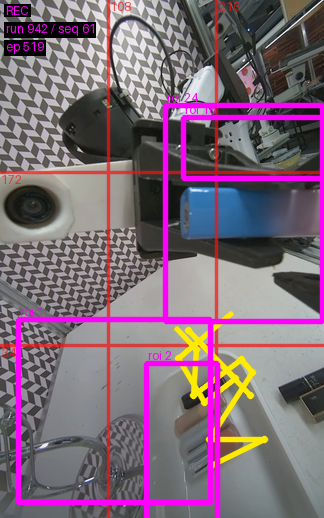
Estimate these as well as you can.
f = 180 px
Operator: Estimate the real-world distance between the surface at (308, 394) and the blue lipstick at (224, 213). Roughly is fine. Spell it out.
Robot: thirty-two centimetres
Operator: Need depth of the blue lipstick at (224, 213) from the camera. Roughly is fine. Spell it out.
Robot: eight centimetres
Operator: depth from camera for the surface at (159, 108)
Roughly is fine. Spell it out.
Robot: sixty-three centimetres
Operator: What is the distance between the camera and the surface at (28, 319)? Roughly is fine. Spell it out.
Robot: sixty-four centimetres
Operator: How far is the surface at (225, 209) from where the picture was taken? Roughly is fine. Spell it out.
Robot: eight centimetres
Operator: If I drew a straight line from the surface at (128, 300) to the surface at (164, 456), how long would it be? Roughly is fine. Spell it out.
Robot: forty-seven centimetres
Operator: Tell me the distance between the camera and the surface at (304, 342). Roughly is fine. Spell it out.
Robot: thirty-two centimetres
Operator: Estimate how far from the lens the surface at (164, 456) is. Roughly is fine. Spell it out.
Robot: twenty-seven centimetres
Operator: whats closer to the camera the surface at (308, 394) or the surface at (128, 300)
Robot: the surface at (308, 394)
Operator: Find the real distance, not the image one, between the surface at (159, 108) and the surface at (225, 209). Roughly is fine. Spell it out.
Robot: seventy-one centimetres
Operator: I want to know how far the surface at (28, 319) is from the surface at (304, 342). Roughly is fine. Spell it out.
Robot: seventy-seven centimetres
